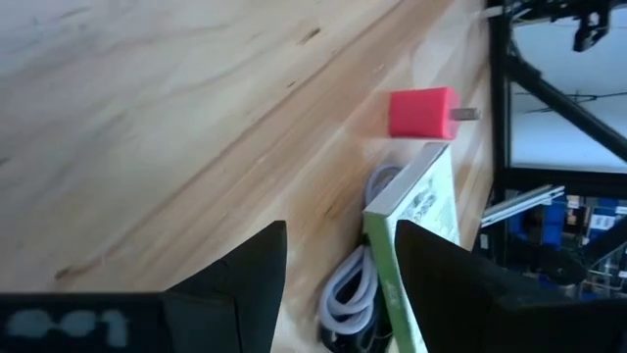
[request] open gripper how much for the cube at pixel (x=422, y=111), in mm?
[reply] Approximately 33 mm
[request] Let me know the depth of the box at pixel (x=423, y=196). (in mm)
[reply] Approximately 178 mm
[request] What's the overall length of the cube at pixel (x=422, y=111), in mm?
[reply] Approximately 56 mm
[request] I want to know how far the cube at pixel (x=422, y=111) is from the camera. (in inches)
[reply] Approximately 8.0 in
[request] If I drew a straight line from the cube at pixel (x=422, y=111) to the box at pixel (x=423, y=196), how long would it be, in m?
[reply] Approximately 0.060 m
